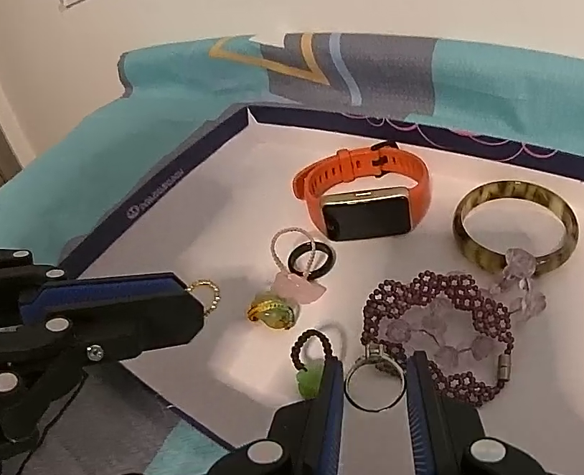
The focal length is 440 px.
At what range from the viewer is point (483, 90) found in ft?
0.900

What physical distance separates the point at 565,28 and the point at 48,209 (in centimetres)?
42.3

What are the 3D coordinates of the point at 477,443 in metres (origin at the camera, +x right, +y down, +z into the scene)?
(0.035, 0.040, 0.073)

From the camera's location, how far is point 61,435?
0.582 feet

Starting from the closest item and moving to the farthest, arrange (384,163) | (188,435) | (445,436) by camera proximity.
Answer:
1. (445,436)
2. (188,435)
3. (384,163)

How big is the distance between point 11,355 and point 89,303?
0.106 feet

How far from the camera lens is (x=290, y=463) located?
7.8cm

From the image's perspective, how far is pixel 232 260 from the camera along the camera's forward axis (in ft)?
0.752

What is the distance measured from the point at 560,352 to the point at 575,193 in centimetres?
9.0

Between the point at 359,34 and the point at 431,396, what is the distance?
312 mm

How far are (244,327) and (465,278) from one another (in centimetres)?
9.9

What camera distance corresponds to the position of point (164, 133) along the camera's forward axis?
390 millimetres

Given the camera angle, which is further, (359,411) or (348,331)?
(348,331)

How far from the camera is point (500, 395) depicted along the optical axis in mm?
138

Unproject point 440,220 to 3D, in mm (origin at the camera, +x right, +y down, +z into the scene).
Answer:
(73, -9, 210)

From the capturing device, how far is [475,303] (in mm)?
158

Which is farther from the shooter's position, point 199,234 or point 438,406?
point 199,234

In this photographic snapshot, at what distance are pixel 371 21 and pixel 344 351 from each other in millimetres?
269

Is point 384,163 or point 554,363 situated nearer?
point 554,363

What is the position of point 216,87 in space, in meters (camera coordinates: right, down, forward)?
(-0.085, -0.159, 0.447)

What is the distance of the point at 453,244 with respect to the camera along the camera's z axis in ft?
0.645

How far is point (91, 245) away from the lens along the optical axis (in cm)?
23.2

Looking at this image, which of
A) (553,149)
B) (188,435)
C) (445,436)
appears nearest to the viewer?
(445,436)
